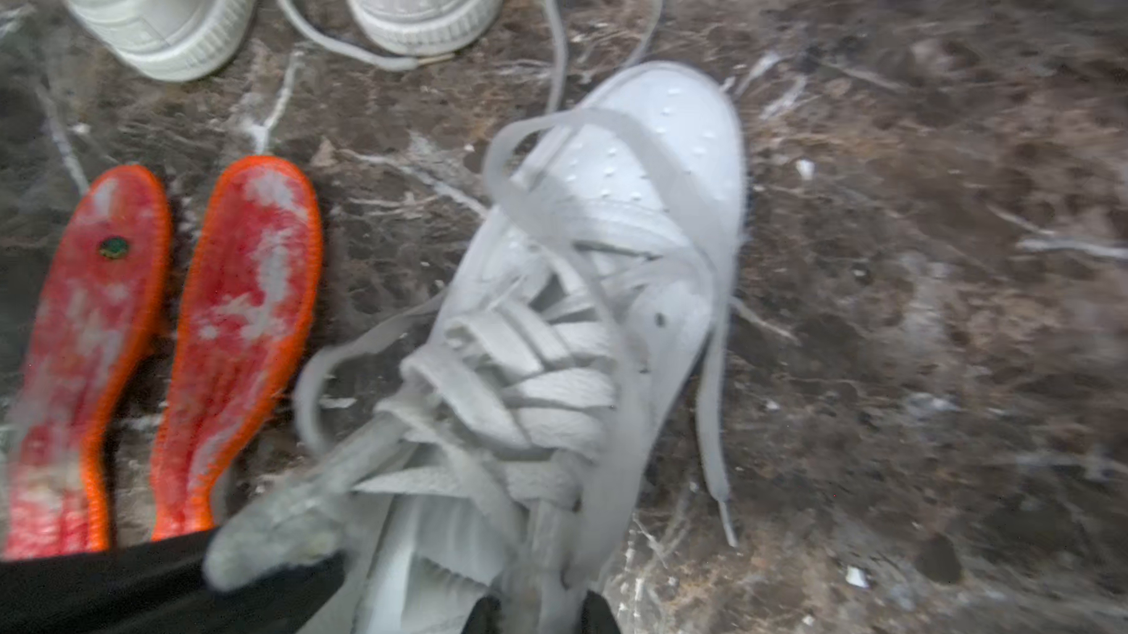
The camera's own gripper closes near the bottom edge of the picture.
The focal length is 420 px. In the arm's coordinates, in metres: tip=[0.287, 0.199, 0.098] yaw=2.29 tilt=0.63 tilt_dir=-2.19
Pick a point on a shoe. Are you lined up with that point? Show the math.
Shoe: at (477, 495)
Going straight down, the gripper lands at: (537, 615)
Gap right in the image: about -0.010 m
Gap up in the image: about 0.026 m
Image right, in the arm's axes = (cos(yaw), sin(yaw)) = (cos(2.29), sin(2.29)) = (-0.659, 0.752)
Image up, in the arm's axes = (-sin(yaw), cos(yaw)) = (-0.752, -0.659)
Move = gap right * image right + gap up * image up = -0.010 * (-0.659, 0.752) + 0.026 * (-0.752, -0.659) = (-0.013, -0.025) m
Goal = tip + move = (0.287, 0.199) + (-0.013, -0.025) = (0.274, 0.174) m
Length of the move = sqrt((-0.013)^2 + (-0.025)^2) = 0.028 m
Lined up (within 0.02 m)? 0.028 >= 0.02, so no
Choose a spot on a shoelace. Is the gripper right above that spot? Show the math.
Shoelace: at (390, 63)
Going straight down, the gripper lands at: (537, 615)
Gap right in the image: about -0.088 m
Gap up in the image: about 0.212 m
Image right, in the arm's axes = (cos(yaw), sin(yaw)) = (cos(2.29), sin(2.29)) = (-0.659, 0.752)
Image up, in the arm's axes = (-sin(yaw), cos(yaw)) = (-0.752, -0.659)
Move = gap right * image right + gap up * image up = -0.088 * (-0.659, 0.752) + 0.212 * (-0.752, -0.659) = (-0.101, -0.206) m
Goal = tip + move = (0.287, 0.199) + (-0.101, -0.206) = (0.186, -0.007) m
Length of the move = sqrt((-0.101)^2 + (-0.206)^2) = 0.229 m
Lined up (within 0.02 m)? 0.229 >= 0.02, so no
